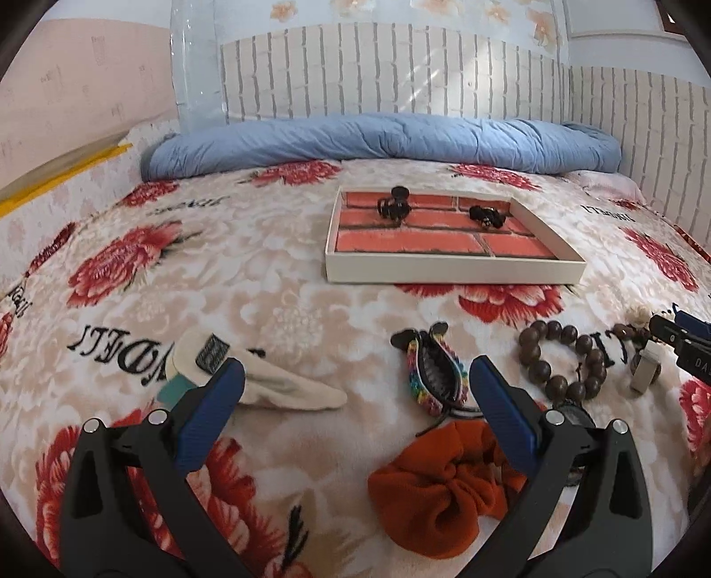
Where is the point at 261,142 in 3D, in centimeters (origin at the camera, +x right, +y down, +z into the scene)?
(-31.0, -46.2, 78.5)

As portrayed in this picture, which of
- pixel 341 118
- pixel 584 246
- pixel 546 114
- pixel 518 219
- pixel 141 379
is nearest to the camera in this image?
pixel 141 379

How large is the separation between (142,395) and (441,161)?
94.5cm

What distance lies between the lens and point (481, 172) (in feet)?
2.408

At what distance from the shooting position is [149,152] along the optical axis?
0.779 m

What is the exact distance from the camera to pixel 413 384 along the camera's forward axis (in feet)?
0.585

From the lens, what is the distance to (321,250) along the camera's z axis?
0.343 m

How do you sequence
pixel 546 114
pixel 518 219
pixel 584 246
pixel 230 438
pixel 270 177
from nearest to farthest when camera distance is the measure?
pixel 230 438
pixel 584 246
pixel 518 219
pixel 270 177
pixel 546 114

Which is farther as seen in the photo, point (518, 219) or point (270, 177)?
point (270, 177)

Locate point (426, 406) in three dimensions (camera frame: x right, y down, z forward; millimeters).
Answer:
(48, 83, 168)

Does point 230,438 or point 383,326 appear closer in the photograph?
point 230,438

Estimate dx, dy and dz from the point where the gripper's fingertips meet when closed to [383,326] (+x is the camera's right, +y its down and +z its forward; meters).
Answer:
(0.025, 0.003, 0.108)

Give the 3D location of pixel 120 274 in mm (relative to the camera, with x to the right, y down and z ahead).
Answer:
(-363, -13, 309)

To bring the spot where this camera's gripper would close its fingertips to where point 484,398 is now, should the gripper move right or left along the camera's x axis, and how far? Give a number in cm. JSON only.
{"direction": "right", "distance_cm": 5.0}

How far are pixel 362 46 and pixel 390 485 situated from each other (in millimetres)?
1412

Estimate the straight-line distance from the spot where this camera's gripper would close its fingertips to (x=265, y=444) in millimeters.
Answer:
89

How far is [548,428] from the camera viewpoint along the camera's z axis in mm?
57

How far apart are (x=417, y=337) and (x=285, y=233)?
0.260 metres

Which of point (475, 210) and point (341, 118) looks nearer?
point (475, 210)

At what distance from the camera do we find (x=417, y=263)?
0.879 feet

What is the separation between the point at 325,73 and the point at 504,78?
88.5 centimetres

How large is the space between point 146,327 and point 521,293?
41.3cm

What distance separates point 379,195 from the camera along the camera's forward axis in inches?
18.16

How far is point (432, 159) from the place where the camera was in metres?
0.815

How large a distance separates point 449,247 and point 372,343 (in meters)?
0.193

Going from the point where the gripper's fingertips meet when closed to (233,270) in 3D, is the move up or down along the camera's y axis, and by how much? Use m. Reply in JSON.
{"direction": "up", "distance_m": 0.050}

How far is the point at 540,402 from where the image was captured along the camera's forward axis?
0.521 feet
